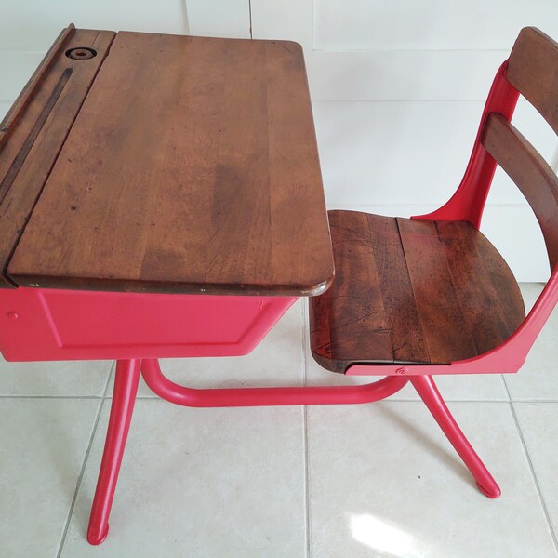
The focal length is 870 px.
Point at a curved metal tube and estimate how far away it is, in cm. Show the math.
Pixel: (266, 392)
Opposite edges: (149, 387), (400, 389)
Span in pixels = √((400 − 149)² + (389 − 387)²) = 251 px
Physical span ≈ 44.1 cm
Depth = focal length × physical span / span in pixels = 870 × 44.1 / 251 = 152.9 cm
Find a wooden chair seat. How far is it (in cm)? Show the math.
Pixel: (412, 293)
Opposite edges: (312, 298), (518, 289)
Span in pixels = √((518 − 312)² + (298 − 289)²) = 206 px
Physical span ≈ 31.6 cm
Depth = focal length × physical span / span in pixels = 870 × 31.6 / 206 = 133.5 cm
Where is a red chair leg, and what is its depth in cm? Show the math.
Pixel: (113, 447)
Opposite edges: (95, 542), (130, 360)
Span in pixels = √((130 − 95)² + (542 − 360)²) = 185 px
Physical span ≈ 29.7 cm
Depth = focal length × physical span / span in pixels = 870 × 29.7 / 185 = 139.7 cm
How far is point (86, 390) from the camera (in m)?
1.62
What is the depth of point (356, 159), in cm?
167.7
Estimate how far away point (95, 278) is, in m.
1.04
